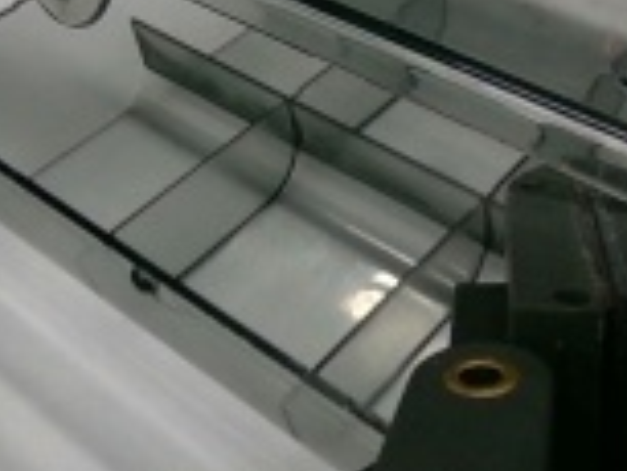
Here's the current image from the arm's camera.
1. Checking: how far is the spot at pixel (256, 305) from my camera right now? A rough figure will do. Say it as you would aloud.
Eight inches
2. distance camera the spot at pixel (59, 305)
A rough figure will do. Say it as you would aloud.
Nine inches
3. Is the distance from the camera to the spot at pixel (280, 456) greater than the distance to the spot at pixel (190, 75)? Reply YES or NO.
NO
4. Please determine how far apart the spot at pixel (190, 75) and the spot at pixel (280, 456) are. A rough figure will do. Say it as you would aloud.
Four inches
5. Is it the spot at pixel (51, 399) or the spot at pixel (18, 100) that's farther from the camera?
The spot at pixel (18, 100)
